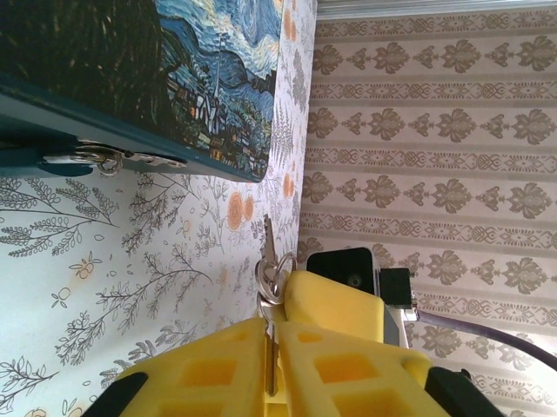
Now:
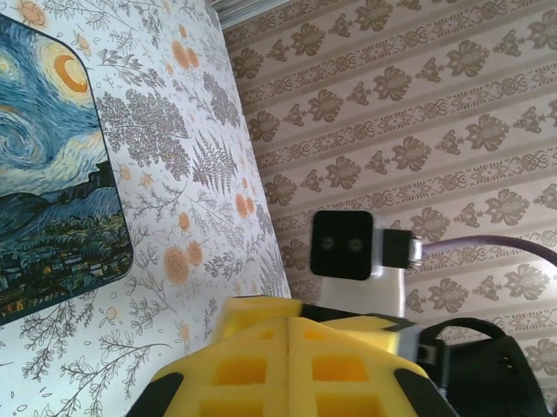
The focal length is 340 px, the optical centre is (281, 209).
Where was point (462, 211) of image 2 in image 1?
[481, 265]
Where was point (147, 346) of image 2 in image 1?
[199, 272]
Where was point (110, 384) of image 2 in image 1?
[168, 291]
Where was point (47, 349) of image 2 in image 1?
[141, 231]
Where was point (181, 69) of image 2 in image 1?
[284, 36]
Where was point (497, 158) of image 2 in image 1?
[530, 227]
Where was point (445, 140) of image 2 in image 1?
[487, 193]
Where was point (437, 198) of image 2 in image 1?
[462, 245]
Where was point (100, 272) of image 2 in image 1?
[252, 166]
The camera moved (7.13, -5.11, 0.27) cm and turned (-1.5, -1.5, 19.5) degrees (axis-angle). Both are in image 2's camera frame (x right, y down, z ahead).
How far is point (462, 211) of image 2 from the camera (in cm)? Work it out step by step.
In image 1: (481, 265)
Lens distortion: small
Corrected for the turn = (481, 265) rotated by (1.5, 1.5, -19.5) degrees = (499, 184)
Disparity in x = 499 - 462 = 37 px
Pixels from centre = 499 - 281 = 218 px
Depth = (focal length · move right - pixels from centre · move ahead) / disparity = (340 · 7.13 - 218 · 0.27) / 37 = (2424.2 - 58.86) / 37 = 2365.34 / 37 = 63.9 cm
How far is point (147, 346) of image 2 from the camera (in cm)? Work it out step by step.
In image 1: (199, 272)
Lens distortion: small
Corrected for the turn = (199, 272) rotated by (1.5, 1.5, -19.5) degrees = (233, 285)
Disparity in x = 233 - 147 = 86 px
Pixels from centre = 233 - 281 = -48 px
Depth = (focal length · move right - pixels from centre · move ahead) / disparity = (340 · 7.13 - (-48) · 0.27) / 86 = (2424.2 - (-12.96)) / 86 = 2437.16 / 86 = 28.3 cm
